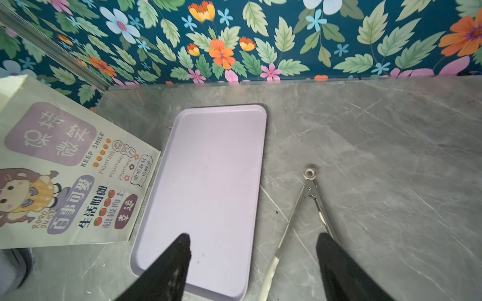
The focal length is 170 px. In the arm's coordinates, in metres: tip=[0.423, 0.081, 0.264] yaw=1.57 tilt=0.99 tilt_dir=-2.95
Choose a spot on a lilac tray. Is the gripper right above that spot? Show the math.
Lilac tray: pixel (203, 198)
Where the gripper would land: (289, 241)
Offset right in the image: about -0.178 m
Offset up in the image: about 0.081 m
Image right, in the arm's axes = (cos(yaw), sin(yaw)) = (cos(1.57), sin(1.57)) = (0.001, 1.000)
Image up, in the arm's axes = (-sin(yaw), cos(yaw)) = (-1.000, 0.001)
Move = offset right * image right + offset up * image up = -0.178 * (0.001, 1.000) + 0.081 * (-1.000, 0.001) = (-0.081, -0.178) m
Goal = tip + move = (0.423, 0.081) + (-0.081, -0.178) = (0.342, -0.097) m
Length of the move = sqrt((-0.081)^2 + (-0.178)^2) = 0.196 m
Lined up (within 0.02 m)? 0.196 >= 0.02, so no
